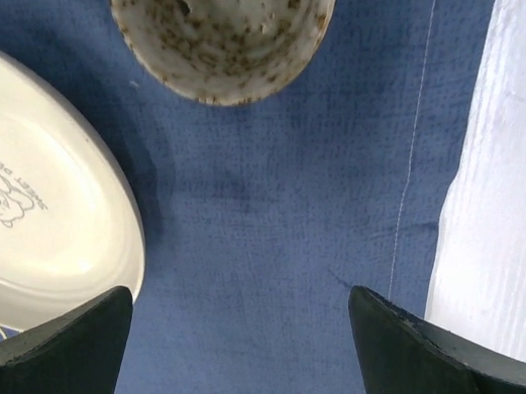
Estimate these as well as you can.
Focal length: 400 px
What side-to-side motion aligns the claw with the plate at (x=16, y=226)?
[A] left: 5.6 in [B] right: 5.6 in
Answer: [A]
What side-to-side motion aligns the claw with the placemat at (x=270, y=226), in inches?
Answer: Right: 0.6 in
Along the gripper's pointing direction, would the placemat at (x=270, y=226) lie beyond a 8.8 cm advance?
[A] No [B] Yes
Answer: [A]
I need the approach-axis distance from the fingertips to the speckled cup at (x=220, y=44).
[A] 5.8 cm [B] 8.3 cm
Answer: [B]
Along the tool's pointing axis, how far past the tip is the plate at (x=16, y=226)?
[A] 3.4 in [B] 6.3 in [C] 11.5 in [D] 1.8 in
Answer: [A]
